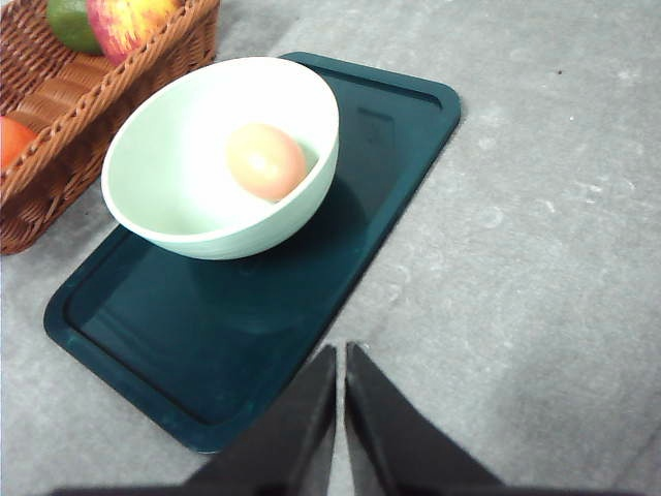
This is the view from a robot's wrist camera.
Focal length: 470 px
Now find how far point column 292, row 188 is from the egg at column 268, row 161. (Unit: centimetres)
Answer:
That's roughly 2.0 centimetres.
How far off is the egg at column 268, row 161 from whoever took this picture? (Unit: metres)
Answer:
0.257 metres from the camera.
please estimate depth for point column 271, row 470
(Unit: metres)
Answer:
Roughly 0.070 metres.
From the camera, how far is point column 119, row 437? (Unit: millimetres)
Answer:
240 millimetres, roughly.
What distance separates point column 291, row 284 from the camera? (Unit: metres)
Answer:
I'd estimate 0.264 metres.
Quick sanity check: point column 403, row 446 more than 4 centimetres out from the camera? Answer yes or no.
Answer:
Yes
